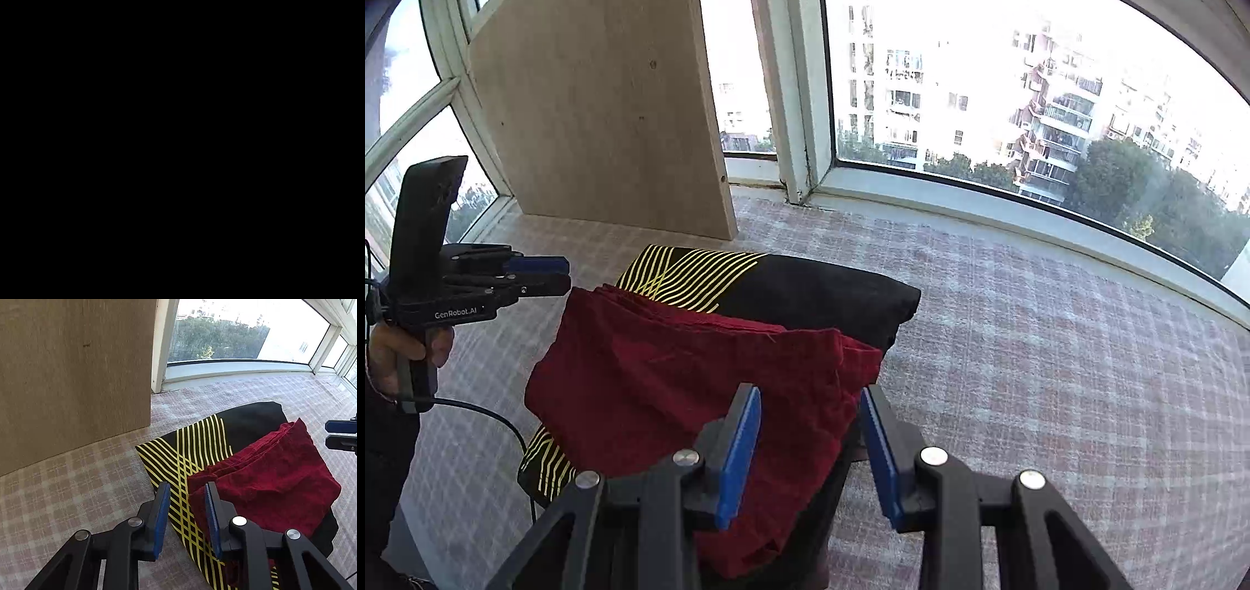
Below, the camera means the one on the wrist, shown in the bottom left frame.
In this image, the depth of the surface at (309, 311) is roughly 0.395 meters.
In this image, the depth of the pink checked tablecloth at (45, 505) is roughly 0.198 meters.
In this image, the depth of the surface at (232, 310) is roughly 0.329 meters.
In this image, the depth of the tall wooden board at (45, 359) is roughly 0.145 meters.
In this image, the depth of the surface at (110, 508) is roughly 0.220 meters.
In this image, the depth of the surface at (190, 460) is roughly 0.222 meters.
